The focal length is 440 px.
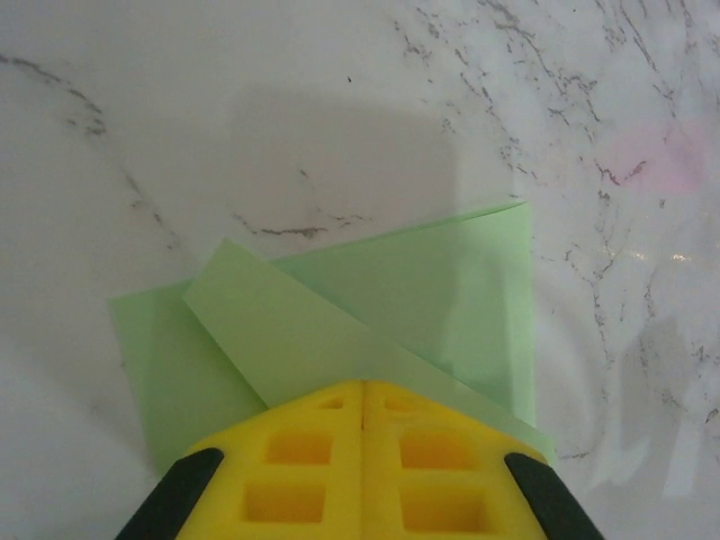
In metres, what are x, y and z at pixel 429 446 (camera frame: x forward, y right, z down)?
(0.070, 0.011, 0.028)

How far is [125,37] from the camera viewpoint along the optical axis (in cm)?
6.3

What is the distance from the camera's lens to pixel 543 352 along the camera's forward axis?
12.9cm

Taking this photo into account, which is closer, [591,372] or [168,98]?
[168,98]

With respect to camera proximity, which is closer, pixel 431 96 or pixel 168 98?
pixel 168 98

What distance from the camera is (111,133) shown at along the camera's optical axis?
64mm

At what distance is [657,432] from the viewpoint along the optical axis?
181mm

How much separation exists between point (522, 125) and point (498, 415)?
76mm

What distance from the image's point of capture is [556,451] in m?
0.14

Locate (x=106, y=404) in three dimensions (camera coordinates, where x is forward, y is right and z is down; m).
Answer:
(0.068, -0.039, 0.021)

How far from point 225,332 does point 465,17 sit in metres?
0.08

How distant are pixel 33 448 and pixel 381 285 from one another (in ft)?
0.21

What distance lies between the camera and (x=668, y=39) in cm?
14.6

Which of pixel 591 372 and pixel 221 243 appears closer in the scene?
pixel 221 243

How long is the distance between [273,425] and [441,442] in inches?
1.06

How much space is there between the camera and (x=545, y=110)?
116mm

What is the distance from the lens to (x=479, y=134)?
104 millimetres
